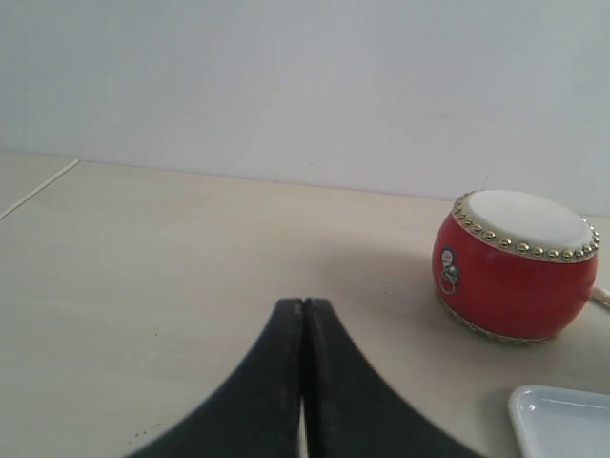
| 3D distance between the surface at column 62, row 119 and the surface at column 511, row 179 | 66.7 cm |
| camera proximity the surface at column 488, row 413 vs the surface at column 62, row 119 | The surface at column 488, row 413 |
| the surface at column 337, row 69 depth estimate | 63.5 cm |
| distance from camera to the surface at column 511, row 179 | 69.3 cm |
| the surface at column 213, row 227 range from camera | 57.9 cm |
| camera-to-surface at column 99, row 207 distance | 60.0 cm |
| viewer distance to the surface at column 325, row 27 | 61.0 cm |
